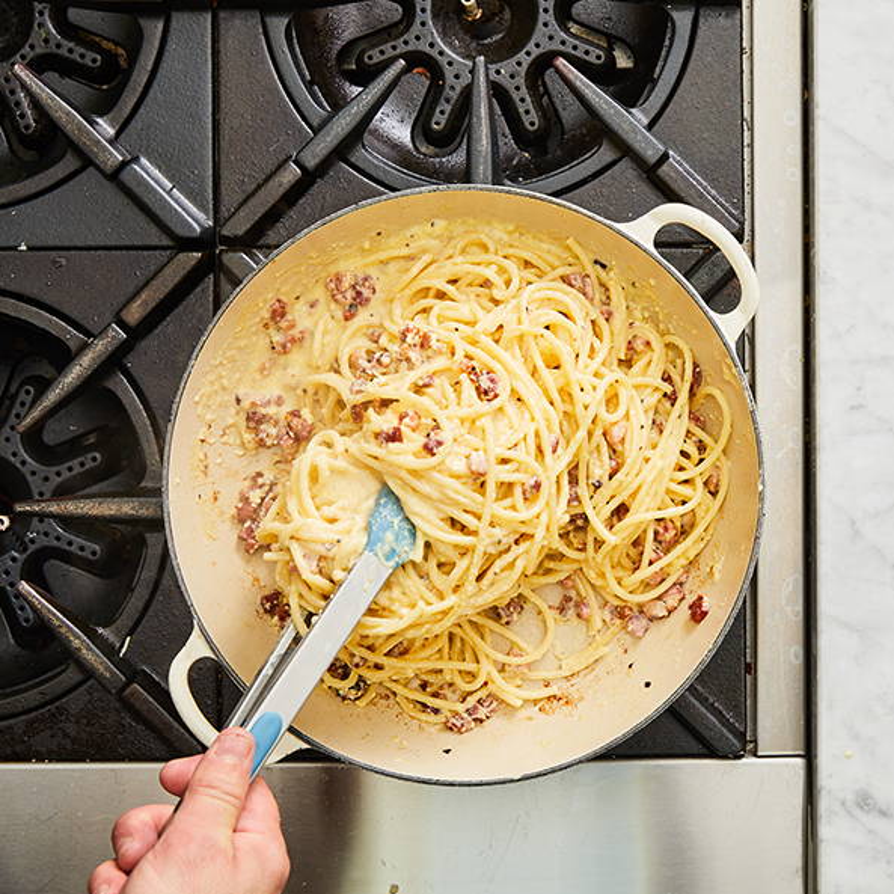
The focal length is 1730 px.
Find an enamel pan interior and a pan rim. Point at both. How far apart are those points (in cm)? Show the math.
Enamel pan interior: at (513, 730), depth: about 91.5 cm
Pan rim: at (736, 371), depth: about 87.3 cm
Offset in the image plane: about 22.1 cm
Depth offset = 91.5 - 87.3 = 4.2 cm
Straight-line distance = sqrt(offset in the image plane^2 + depth offset^2) = sqrt(22.1^2 + 4.2^2) = 22.5 cm
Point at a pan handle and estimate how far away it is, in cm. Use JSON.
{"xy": [716, 238], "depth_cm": 88.0}
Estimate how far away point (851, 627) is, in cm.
94.6
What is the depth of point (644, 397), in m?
0.915
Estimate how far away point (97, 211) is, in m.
0.945
